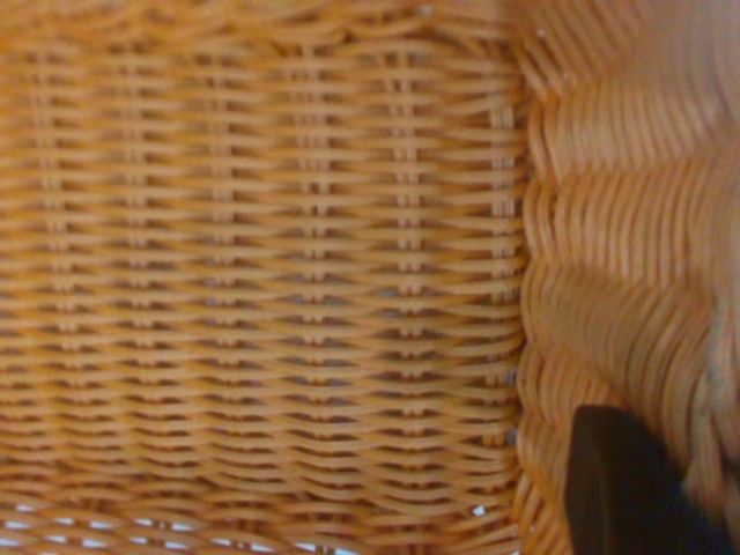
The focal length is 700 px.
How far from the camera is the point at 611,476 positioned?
99mm

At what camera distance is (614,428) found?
0.113 metres

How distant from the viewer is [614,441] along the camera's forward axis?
109 millimetres

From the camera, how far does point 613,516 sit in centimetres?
9.0

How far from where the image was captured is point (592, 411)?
121 millimetres
